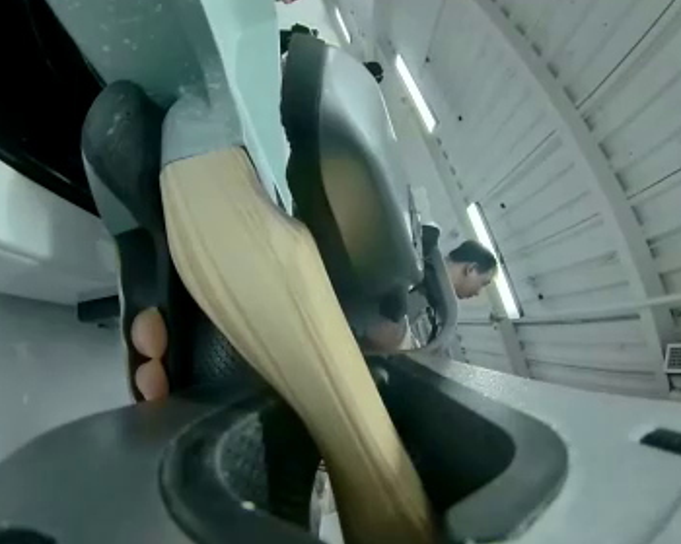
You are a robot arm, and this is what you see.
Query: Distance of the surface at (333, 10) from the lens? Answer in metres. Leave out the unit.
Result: 4.00
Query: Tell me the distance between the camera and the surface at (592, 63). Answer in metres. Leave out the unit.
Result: 1.17
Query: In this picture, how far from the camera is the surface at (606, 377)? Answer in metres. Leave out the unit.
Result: 1.92
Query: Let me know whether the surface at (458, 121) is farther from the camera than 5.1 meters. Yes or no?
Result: No
